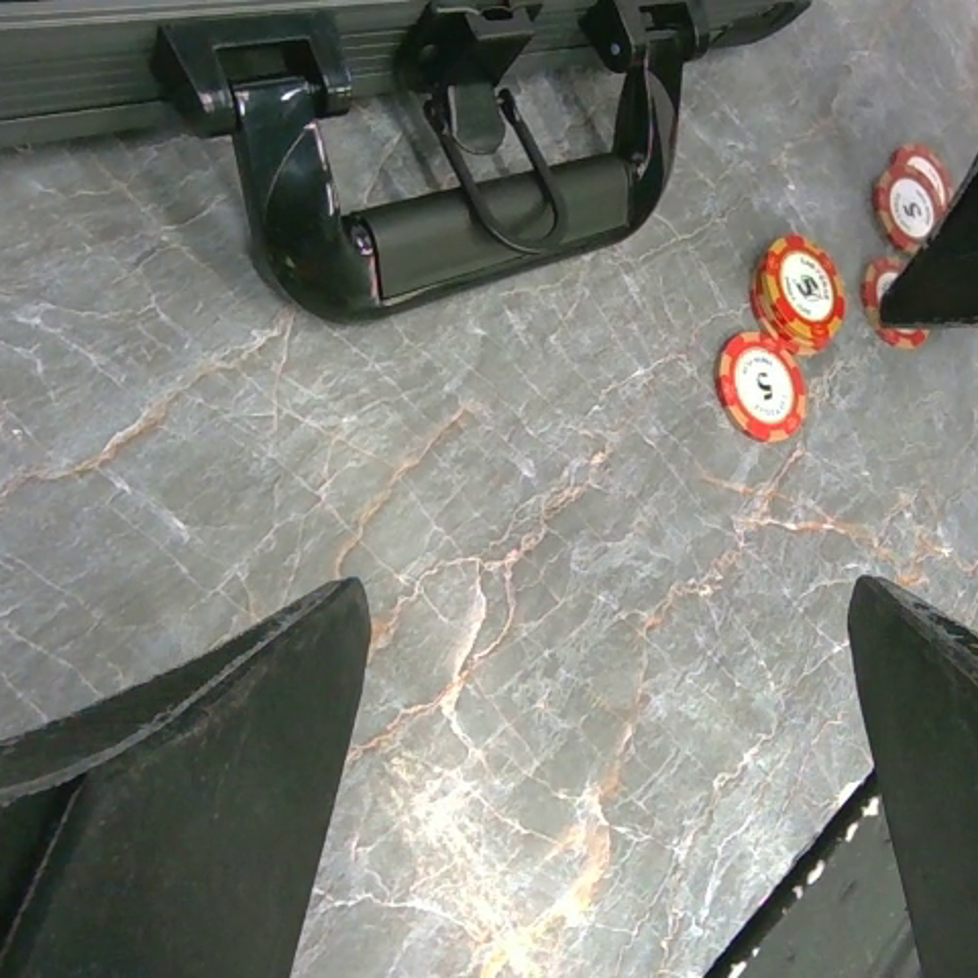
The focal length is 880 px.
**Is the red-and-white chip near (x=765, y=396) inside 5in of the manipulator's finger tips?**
no

